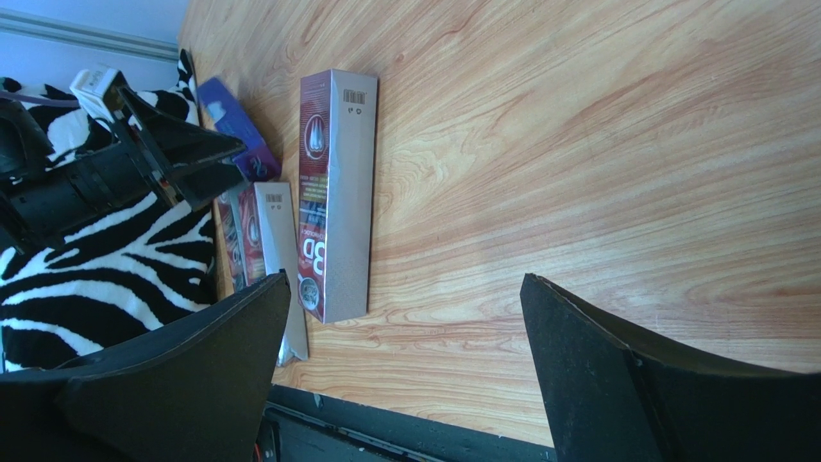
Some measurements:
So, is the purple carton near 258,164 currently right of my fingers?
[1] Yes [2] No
[2]

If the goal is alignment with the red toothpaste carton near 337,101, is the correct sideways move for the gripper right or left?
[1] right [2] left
[2]

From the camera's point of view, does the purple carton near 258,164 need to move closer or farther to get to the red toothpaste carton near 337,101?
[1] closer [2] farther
[1]

